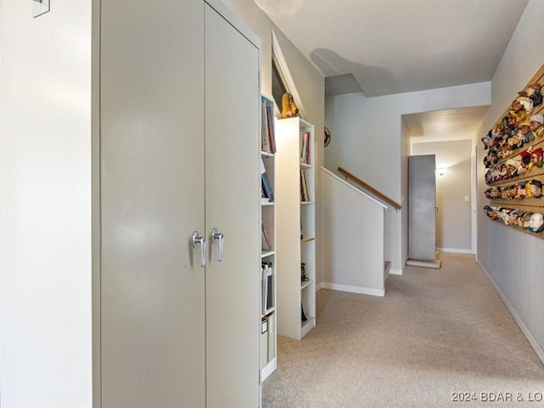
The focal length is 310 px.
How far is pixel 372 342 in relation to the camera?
2230 millimetres

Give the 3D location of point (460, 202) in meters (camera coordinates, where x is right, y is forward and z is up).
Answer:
(3.77, 6.03, 0.04)

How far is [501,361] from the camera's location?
1.94 meters

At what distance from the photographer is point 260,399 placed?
4.46 feet

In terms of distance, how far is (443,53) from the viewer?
3.03 m

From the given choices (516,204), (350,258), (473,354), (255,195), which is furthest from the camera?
(350,258)

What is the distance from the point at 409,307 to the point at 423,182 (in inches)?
106

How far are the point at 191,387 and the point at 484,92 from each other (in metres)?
4.50

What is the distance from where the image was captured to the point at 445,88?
399cm

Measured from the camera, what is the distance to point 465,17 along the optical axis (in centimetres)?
242

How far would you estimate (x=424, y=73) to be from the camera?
138 inches

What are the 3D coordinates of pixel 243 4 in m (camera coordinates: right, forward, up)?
(-0.20, 2.15, 1.39)

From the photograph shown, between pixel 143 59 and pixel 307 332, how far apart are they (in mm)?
2201

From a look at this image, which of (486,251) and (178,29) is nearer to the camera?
(178,29)

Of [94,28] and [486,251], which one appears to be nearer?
[94,28]

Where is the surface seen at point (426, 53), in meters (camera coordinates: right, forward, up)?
(1.55, 3.03, 1.51)

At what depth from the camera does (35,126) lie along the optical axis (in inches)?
30.0

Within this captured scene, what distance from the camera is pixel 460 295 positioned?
130 inches

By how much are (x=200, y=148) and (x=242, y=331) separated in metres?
0.73

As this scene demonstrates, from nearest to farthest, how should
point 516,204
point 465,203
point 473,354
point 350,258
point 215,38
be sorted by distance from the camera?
point 215,38 < point 473,354 < point 516,204 < point 350,258 < point 465,203

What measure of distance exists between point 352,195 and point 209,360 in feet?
8.98

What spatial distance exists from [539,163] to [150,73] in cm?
235
